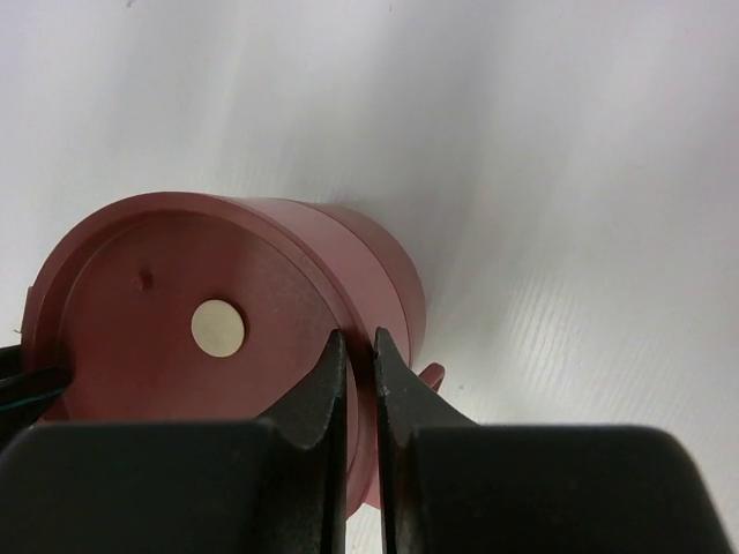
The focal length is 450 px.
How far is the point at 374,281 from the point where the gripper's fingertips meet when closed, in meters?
0.050

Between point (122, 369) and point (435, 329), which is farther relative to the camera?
point (435, 329)

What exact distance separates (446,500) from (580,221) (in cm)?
26.9

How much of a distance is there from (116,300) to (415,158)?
0.636ft

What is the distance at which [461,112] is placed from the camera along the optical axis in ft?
0.920

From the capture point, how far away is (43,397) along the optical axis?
6.67 inches

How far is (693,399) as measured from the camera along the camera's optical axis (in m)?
0.272

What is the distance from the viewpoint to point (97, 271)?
0.172m

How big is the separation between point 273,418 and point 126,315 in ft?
0.396

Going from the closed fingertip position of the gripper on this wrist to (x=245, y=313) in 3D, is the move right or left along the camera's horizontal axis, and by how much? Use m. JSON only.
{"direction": "left", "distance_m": 0.041}

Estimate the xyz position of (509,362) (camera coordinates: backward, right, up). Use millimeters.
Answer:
(-295, 93, -56)

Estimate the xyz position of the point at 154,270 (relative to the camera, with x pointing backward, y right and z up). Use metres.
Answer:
(-0.166, -0.079, 0.003)

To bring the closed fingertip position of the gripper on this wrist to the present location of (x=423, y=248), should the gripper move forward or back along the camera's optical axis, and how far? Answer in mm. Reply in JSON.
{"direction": "forward", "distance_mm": 149}

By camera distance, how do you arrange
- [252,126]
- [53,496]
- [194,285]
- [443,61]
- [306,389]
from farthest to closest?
[252,126], [443,61], [194,285], [306,389], [53,496]

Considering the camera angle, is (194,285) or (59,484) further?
(194,285)

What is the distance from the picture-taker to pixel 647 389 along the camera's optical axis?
0.278 meters

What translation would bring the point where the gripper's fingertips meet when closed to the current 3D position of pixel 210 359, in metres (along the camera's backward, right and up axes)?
(-0.017, -0.056, -0.009)

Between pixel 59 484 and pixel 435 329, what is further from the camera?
pixel 435 329

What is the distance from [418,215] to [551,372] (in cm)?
13.3

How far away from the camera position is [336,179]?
12.00 inches

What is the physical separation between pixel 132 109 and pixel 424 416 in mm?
349

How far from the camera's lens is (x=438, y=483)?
0.135 ft

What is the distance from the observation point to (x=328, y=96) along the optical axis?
11.76 inches

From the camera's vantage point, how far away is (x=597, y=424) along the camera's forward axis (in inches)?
11.26

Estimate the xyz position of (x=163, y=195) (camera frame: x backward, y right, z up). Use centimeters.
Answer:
(-15.2, -6.9, 2.8)

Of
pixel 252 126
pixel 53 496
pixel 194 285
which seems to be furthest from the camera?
pixel 252 126

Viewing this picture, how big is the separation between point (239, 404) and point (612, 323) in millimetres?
228
